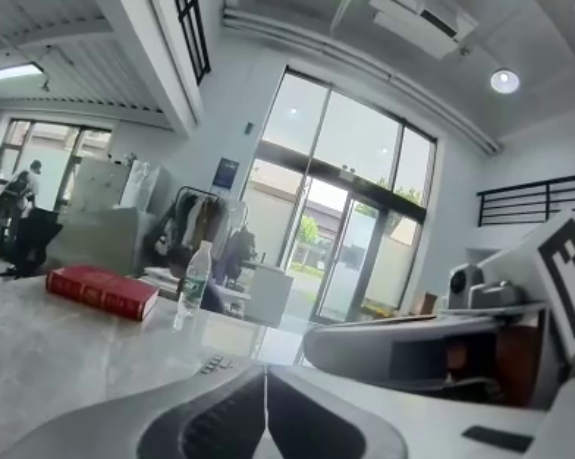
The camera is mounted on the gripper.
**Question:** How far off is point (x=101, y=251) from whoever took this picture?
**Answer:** 6.5 ft

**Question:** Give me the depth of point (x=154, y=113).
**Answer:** 9.0 ft

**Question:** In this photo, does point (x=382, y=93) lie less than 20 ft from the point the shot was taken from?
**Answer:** Yes

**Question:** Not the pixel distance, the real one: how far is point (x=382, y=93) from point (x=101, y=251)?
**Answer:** 16.2 ft

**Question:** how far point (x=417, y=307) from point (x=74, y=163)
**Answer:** 20.1 ft

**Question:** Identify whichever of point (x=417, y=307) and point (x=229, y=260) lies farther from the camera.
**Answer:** Point (x=417, y=307)

